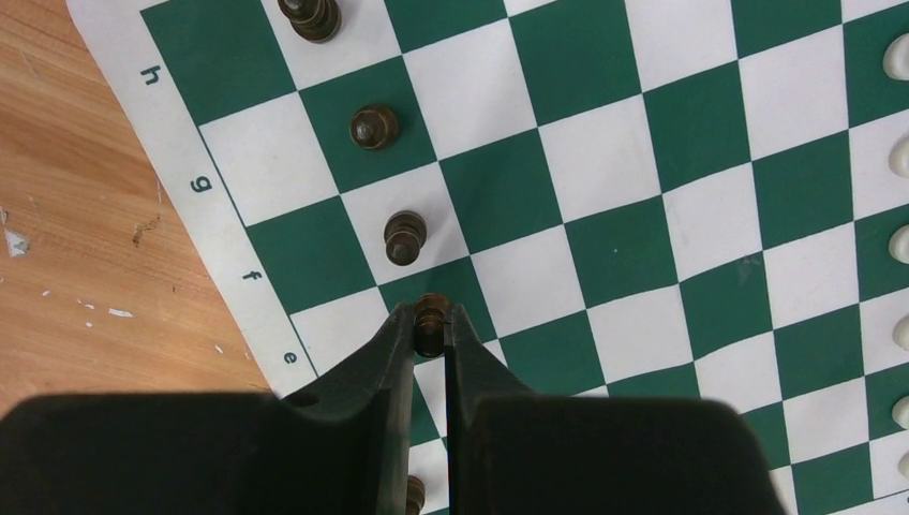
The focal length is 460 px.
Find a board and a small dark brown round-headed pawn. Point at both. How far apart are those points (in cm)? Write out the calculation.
Board: pixel (636, 158), depth ≈ 16.8 cm
Small dark brown round-headed pawn: pixel (373, 123), depth ≈ 13.7 cm
Gap across the image ≈ 9.1 cm
Depth gap = 16.8 - 13.7 = 3.1 cm
Straight-line distance = √(gap across the image² + depth gap²) = √(9.1² + 3.1²) = 9.6 cm
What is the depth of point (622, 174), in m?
0.170
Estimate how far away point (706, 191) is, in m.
0.174
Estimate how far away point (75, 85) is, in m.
0.152
